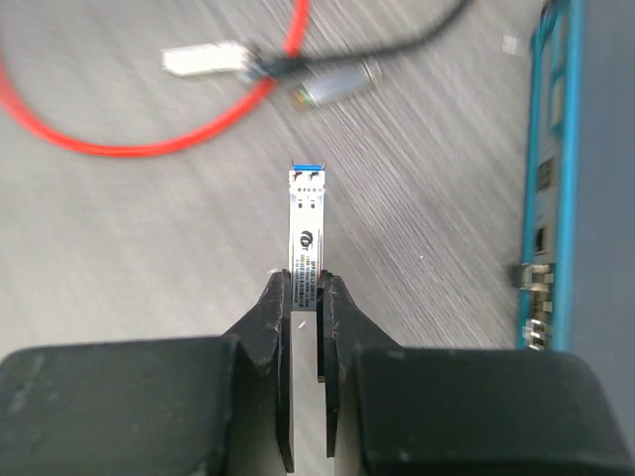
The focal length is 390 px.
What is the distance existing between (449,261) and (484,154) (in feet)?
0.225

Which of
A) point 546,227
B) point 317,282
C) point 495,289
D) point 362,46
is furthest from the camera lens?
point 362,46

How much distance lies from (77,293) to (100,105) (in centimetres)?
11.6

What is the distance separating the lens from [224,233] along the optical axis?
0.227 meters

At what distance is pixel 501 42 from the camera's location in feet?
0.795

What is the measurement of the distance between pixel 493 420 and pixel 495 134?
0.237 meters

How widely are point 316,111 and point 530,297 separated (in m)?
0.161

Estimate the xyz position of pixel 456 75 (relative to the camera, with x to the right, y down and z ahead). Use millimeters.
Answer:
(86, -100, 239)

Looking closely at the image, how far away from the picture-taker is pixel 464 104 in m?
0.237

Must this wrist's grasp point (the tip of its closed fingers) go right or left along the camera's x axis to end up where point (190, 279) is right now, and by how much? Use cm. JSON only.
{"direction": "left", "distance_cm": 7.1}

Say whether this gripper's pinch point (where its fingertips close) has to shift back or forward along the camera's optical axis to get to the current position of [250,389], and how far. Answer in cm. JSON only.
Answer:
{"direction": "back", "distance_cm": 10.4}

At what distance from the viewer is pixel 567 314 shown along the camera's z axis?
6.94 inches

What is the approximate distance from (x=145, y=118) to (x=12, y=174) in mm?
88

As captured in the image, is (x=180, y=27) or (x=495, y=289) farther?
(x=180, y=27)

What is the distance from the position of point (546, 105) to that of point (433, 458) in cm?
23.8

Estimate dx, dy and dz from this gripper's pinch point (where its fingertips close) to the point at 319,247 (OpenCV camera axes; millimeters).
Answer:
(3, -14, 3)

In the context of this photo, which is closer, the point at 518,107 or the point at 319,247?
the point at 319,247

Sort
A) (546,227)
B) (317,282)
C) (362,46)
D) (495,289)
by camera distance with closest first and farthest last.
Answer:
(317,282) → (546,227) → (495,289) → (362,46)

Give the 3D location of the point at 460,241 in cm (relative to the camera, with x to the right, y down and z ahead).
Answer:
(8.2, 0.2, 22.4)

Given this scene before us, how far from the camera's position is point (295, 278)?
0.151 meters

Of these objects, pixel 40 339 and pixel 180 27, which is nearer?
pixel 40 339

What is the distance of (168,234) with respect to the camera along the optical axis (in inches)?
8.97

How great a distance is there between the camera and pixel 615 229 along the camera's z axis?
18.2 centimetres

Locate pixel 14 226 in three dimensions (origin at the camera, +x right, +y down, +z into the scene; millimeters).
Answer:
(-183, -7, 230)

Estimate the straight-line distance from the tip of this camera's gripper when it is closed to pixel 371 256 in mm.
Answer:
82

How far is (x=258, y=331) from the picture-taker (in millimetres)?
88

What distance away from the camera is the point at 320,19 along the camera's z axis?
0.247 meters
